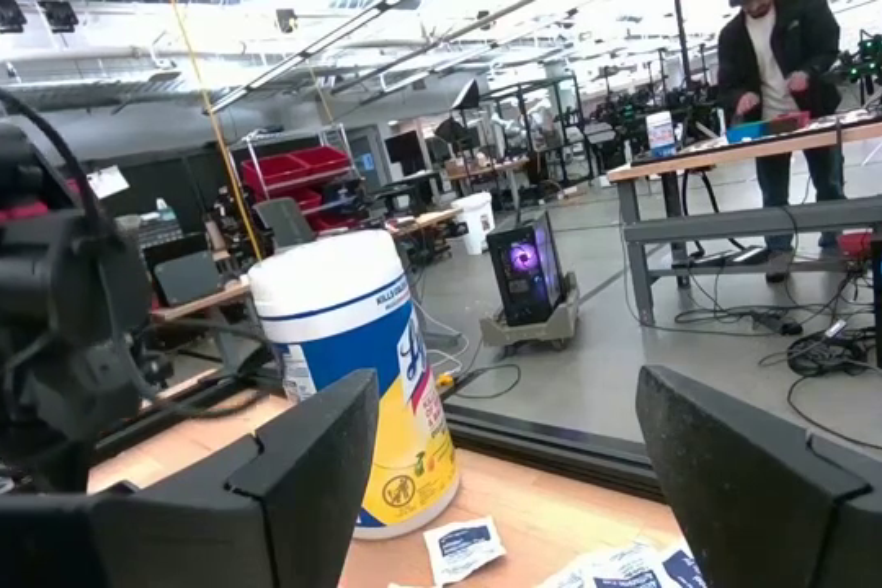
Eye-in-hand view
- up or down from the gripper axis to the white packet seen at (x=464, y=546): down
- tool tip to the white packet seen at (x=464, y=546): 30.1 centimeters
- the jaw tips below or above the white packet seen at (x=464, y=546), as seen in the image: above
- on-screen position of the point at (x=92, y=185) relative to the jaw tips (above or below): above
